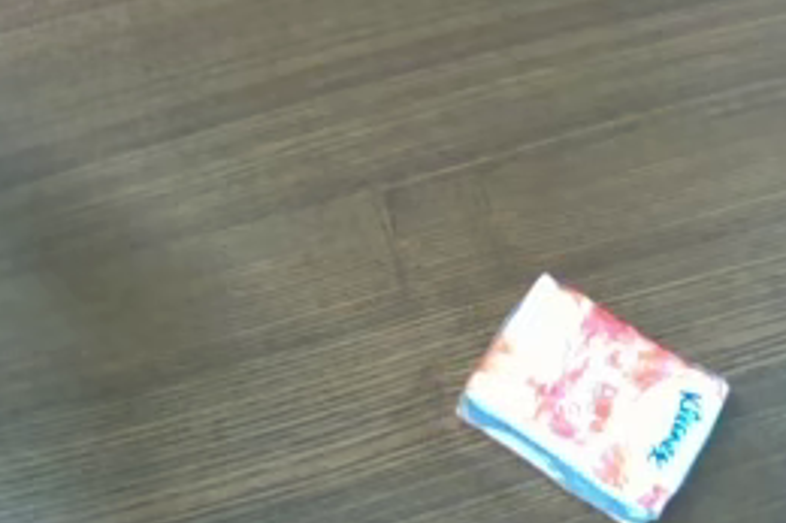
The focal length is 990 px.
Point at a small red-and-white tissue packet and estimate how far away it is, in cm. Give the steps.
Location: (584, 394)
Endpoints: (497, 342), (691, 464)
Size in pixels = sqrt((691 - 497)^2 + (464 - 342)^2) = 229 px
True size ≈ 7.3 cm
Depth = focal length * true size / size in pixels = 990 * 7.3 / 229 = 31.6 cm
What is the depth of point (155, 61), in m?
0.379
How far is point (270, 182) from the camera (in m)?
0.364
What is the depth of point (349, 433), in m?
0.333
